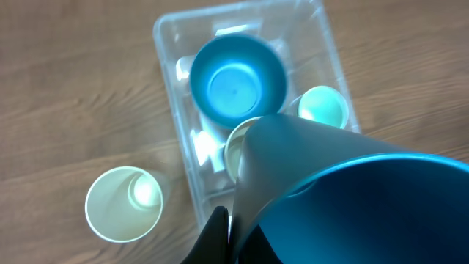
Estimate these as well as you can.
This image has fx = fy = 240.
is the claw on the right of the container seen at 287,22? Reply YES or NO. NO
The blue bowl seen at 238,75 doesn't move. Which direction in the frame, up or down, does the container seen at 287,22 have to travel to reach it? Down
